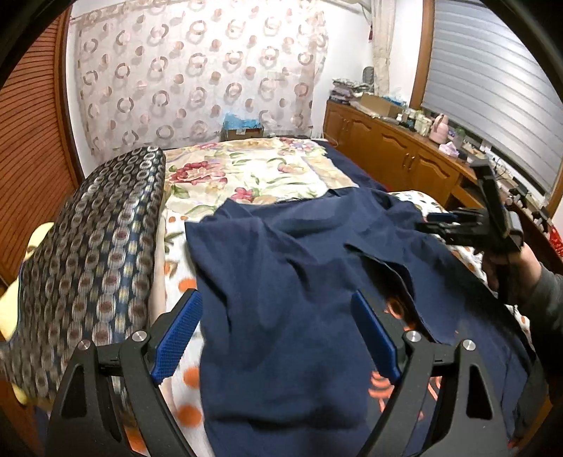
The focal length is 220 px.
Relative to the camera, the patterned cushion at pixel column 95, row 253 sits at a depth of 12.2 centimetres.
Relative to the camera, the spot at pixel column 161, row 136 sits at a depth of 155.4 centimetres.
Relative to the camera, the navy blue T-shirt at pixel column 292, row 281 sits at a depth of 20.9 centimetres.
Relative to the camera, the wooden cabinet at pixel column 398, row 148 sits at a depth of 127.0 centimetres.
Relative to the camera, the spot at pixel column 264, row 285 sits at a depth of 19.5 centimetres.
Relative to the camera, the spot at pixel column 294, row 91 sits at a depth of 165.6 centimetres.
